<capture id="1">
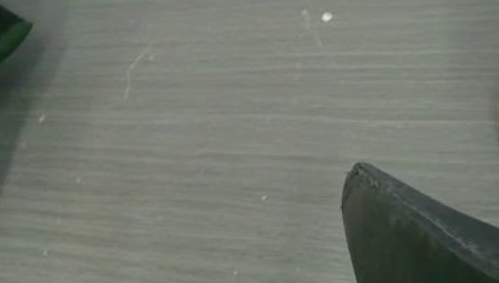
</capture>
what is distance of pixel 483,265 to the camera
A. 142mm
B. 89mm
B.
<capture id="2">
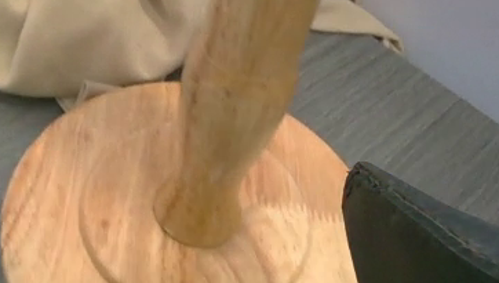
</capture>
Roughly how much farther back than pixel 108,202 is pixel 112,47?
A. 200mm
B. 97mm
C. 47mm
C.
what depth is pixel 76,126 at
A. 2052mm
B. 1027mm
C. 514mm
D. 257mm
D.
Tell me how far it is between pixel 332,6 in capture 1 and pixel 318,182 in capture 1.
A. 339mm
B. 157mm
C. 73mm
B.
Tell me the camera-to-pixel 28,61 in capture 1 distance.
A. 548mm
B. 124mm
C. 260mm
A.
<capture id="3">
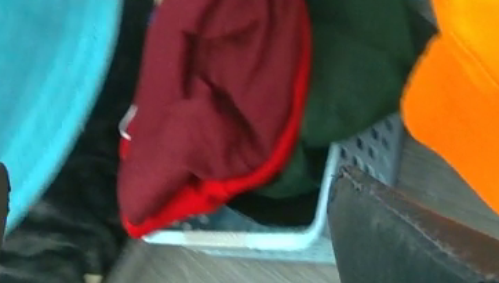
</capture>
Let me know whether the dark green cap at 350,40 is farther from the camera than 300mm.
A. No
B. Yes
B.
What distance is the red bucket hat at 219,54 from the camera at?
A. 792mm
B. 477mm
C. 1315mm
B.
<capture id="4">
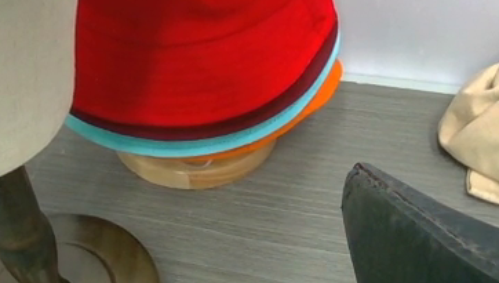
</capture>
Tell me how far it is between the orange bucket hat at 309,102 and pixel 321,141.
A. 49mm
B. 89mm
B.
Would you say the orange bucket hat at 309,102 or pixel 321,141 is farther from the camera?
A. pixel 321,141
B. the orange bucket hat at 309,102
A.
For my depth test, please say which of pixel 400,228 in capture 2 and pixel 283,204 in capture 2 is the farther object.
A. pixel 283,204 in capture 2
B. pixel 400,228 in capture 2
A.
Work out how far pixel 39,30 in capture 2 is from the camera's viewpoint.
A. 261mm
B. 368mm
A.
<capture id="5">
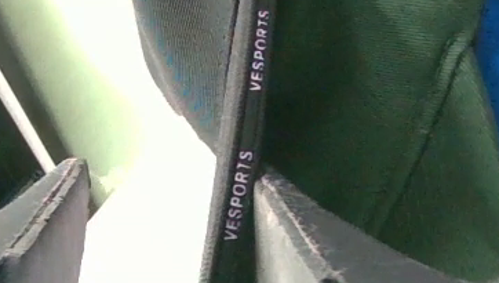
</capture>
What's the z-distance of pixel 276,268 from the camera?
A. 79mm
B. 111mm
B.
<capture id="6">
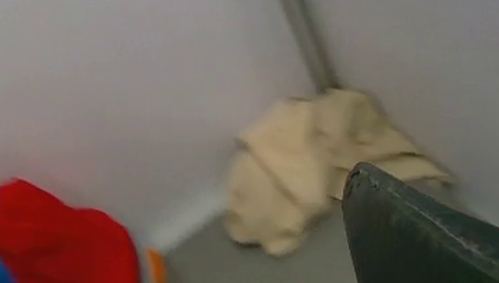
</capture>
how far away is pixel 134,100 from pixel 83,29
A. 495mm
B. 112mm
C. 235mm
B.
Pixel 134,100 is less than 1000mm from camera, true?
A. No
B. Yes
B.
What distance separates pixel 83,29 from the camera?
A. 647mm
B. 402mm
A.
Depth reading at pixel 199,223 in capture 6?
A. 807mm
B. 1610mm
A.
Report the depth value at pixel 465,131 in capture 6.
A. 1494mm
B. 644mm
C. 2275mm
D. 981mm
B.
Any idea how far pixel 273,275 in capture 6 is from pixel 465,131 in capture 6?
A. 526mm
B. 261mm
B.
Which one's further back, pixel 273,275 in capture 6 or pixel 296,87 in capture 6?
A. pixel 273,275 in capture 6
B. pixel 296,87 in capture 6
B.
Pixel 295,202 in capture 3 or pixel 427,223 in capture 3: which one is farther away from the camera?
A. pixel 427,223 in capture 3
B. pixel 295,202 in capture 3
B.
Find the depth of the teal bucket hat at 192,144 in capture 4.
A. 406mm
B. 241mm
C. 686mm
A.
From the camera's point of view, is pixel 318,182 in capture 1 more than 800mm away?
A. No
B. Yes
A.
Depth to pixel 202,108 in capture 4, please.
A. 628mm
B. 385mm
B.
